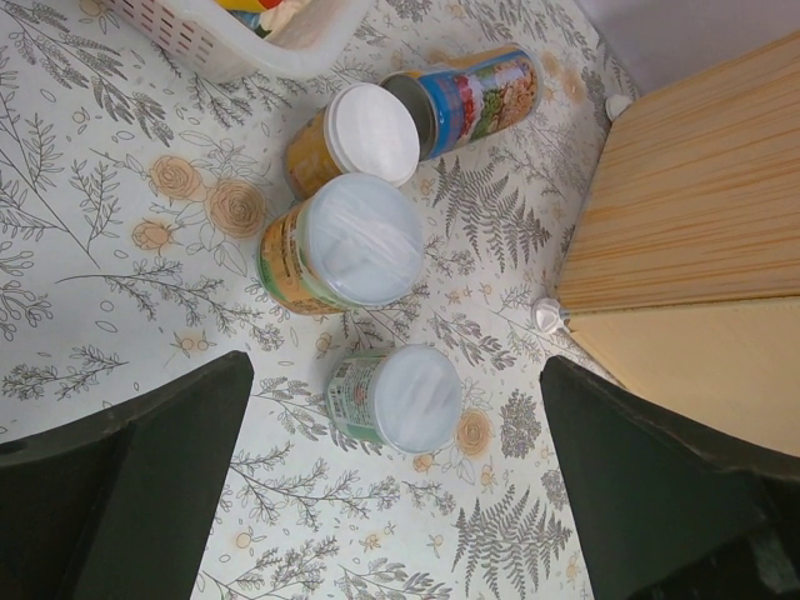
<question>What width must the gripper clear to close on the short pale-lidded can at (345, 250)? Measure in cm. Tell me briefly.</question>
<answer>Roughly 7.0 centimetres.</answer>
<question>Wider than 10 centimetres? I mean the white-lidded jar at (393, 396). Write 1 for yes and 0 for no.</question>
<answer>0</answer>
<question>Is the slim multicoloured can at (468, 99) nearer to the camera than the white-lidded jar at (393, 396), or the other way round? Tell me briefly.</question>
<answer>Should be the white-lidded jar.</answer>
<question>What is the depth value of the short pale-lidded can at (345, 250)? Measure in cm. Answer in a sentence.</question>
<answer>I'd say 26.1 centimetres.</answer>
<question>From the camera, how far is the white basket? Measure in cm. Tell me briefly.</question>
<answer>Approximately 23.2 centimetres.</answer>
